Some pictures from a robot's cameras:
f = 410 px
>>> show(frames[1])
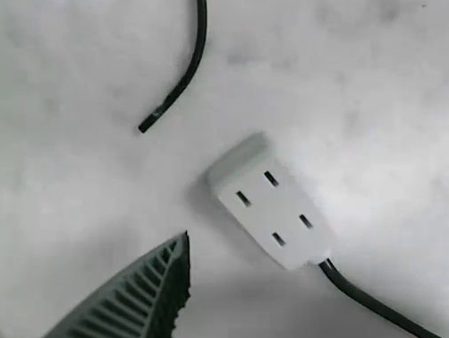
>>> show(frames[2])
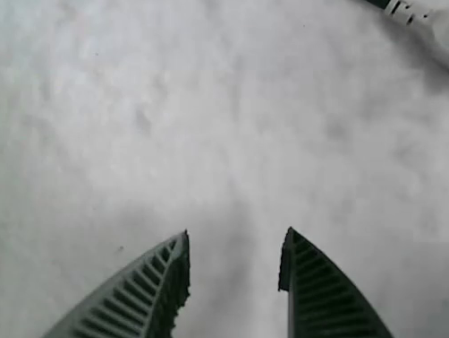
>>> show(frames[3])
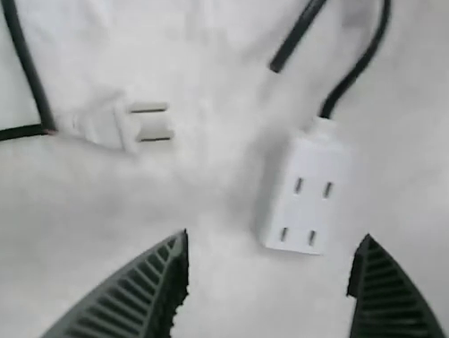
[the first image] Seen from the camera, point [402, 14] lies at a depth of 0.137m.
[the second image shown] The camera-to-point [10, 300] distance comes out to 0.125m.
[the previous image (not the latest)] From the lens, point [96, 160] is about 0.131m away.
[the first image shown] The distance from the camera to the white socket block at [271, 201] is 0.163m.
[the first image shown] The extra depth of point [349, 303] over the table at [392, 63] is 0.044m.
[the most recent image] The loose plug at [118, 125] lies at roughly 0.155m from the camera.
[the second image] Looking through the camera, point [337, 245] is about 0.129m away.
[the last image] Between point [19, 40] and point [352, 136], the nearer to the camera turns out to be point [19, 40].
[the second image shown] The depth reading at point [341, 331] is 0.095m.
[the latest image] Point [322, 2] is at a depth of 0.138m.
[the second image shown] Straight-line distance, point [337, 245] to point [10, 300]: 0.103m.
